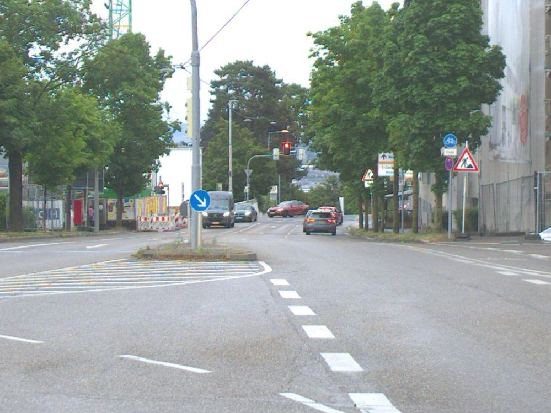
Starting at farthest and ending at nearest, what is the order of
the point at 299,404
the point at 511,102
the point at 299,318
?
the point at 511,102 → the point at 299,318 → the point at 299,404

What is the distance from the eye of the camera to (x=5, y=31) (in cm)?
6893

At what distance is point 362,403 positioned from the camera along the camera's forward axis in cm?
1267

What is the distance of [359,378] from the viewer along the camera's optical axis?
1421 centimetres

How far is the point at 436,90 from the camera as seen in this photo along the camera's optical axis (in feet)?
195

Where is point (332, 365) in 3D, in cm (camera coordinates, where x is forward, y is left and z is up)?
(1509, -45, -126)

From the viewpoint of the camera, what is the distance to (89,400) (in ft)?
40.7

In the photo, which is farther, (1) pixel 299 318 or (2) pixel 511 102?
(2) pixel 511 102

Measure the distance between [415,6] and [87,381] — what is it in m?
55.9

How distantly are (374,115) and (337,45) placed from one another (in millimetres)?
3378

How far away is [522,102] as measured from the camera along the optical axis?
6742cm

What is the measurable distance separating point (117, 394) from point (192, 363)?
7.66ft

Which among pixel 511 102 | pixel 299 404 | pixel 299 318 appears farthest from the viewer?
pixel 511 102

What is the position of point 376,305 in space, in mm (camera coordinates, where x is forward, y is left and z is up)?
(22275, -1194, -1157)

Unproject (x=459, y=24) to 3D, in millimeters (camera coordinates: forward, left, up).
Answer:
(59323, -5757, 5664)

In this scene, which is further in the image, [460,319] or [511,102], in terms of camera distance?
[511,102]

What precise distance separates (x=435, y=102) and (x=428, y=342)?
1753 inches

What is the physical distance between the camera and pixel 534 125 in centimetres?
6394

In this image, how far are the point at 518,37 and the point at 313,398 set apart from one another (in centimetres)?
5710

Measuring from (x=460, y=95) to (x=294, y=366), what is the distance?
1769 inches

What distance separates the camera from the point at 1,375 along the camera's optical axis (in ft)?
46.4

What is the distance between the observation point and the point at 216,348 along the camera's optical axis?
53.7ft
